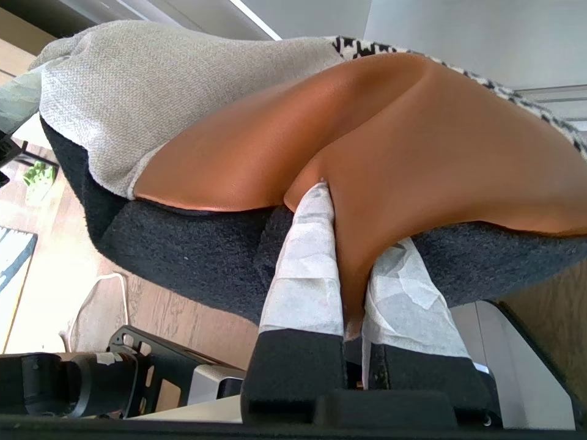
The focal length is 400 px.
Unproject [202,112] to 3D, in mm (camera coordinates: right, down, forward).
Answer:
(-46, -54, 200)

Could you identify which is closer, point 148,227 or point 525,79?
point 148,227

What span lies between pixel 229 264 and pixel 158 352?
624 millimetres

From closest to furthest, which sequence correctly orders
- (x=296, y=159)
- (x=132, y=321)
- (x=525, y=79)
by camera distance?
(x=296, y=159) → (x=525, y=79) → (x=132, y=321)

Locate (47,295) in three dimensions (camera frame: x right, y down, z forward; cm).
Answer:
(-112.0, 34.5, 181.9)

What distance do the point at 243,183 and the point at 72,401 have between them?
58.1 centimetres

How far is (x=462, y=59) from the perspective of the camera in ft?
2.794

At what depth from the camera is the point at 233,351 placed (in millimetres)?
1130

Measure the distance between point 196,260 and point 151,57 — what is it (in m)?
0.110

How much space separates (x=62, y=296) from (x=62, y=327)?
0.457ft

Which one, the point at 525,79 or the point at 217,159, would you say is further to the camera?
the point at 525,79

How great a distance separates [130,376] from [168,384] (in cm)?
6.5

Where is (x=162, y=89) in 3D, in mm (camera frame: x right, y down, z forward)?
(-66, -66, 201)

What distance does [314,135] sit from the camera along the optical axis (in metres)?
0.150

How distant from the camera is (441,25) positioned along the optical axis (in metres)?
0.902

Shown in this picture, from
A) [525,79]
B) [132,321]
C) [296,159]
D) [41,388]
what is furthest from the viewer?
[132,321]

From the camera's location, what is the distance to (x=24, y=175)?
2.300 m

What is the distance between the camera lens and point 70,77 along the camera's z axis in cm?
20.3

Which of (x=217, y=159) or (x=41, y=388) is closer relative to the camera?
(x=217, y=159)

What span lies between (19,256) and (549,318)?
233.3 cm

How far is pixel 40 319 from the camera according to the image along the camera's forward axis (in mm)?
1808

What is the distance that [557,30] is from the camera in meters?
0.763

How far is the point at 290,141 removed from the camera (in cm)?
15.2
